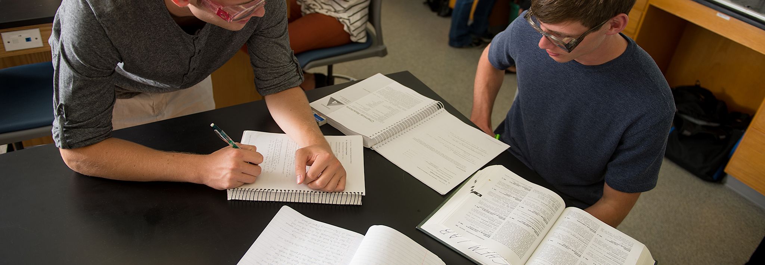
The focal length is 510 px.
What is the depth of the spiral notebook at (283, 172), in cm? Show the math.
Edge pixels: (227, 190), (364, 195)
Real size ≈ 28.6 cm
Apparent size = √((364 - 227)² + (195 - 190)²) = 137 px
Distance from the camera = focal length × real size / apparent size = 510 × 28.6 / 137 = 106.5 cm
